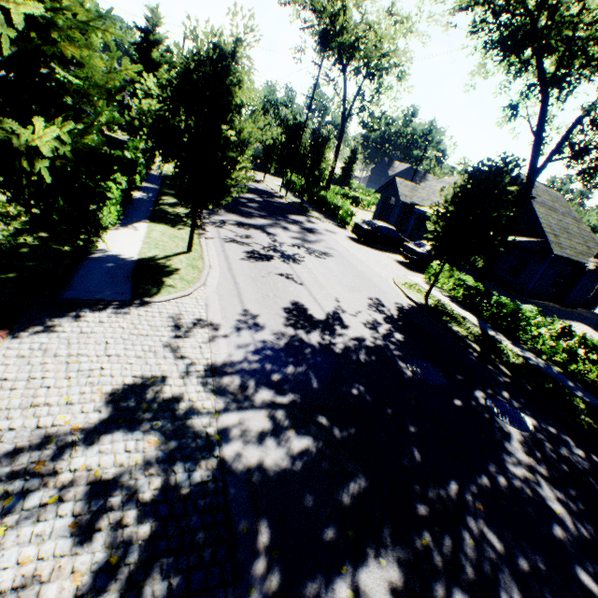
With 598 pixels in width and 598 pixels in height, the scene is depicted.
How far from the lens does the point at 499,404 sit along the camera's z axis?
25.8ft

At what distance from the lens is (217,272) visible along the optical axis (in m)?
9.91

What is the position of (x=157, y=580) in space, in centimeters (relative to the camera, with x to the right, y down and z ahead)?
(-139, 277, 294)

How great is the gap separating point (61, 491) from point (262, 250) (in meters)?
10.9

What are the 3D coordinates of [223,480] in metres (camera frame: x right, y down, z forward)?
(-1.01, 2.44, 4.01)

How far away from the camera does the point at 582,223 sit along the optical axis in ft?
79.9

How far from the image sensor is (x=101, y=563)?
2924 millimetres

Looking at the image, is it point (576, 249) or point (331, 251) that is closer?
point (331, 251)

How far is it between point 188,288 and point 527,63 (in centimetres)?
1643

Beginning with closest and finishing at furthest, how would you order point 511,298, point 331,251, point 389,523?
point 389,523 < point 331,251 < point 511,298

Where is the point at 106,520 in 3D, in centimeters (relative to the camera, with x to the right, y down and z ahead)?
(-208, 239, 323)

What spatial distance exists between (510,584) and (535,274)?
2272 centimetres

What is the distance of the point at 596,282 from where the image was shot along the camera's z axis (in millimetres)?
22656

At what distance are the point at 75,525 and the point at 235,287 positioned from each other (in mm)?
6754

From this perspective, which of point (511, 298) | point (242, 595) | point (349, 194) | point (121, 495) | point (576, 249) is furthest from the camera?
point (349, 194)

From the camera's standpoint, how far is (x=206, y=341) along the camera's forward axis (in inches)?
256

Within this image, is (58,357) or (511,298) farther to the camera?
(511,298)

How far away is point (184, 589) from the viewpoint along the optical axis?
295cm

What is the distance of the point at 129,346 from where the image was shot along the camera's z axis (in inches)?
222

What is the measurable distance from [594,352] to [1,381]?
16.4 m

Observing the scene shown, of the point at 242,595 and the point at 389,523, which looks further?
the point at 389,523

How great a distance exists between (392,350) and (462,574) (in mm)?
5272

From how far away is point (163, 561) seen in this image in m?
3.09
